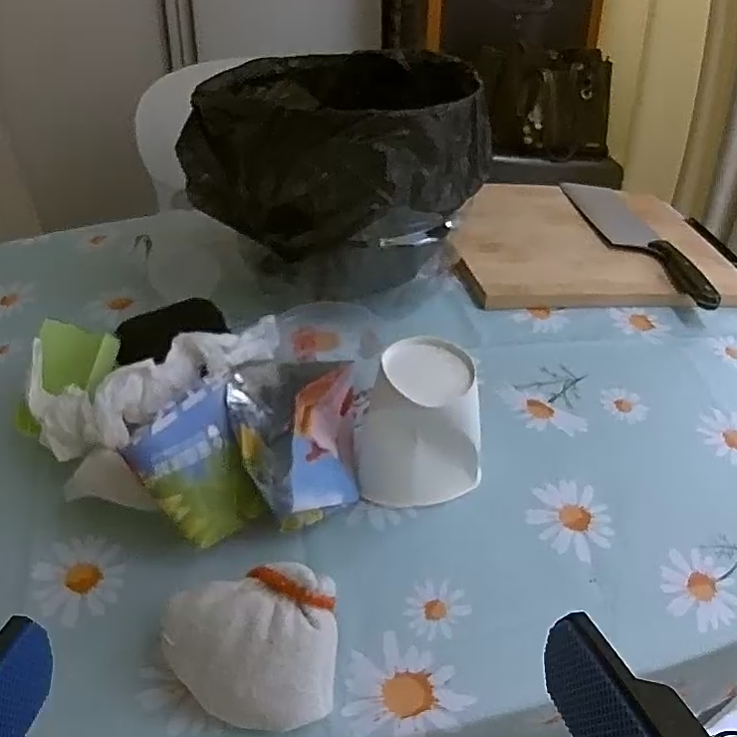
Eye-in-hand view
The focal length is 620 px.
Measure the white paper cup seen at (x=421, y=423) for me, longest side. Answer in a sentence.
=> The estimate for the length of the white paper cup seen at (x=421, y=423) is 10.3 centimeters.
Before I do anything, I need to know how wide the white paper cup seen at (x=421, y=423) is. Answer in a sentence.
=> The width across the white paper cup seen at (x=421, y=423) works out to 6.5 centimeters.
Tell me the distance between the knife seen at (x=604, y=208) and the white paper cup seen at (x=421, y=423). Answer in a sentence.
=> The white paper cup seen at (x=421, y=423) lies at a distance from the knife seen at (x=604, y=208) of about 50.9 centimeters.
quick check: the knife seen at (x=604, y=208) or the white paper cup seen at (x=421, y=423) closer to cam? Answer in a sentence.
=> Of the two, the knife seen at (x=604, y=208) and the white paper cup seen at (x=421, y=423), the one nearest the camera is the white paper cup.
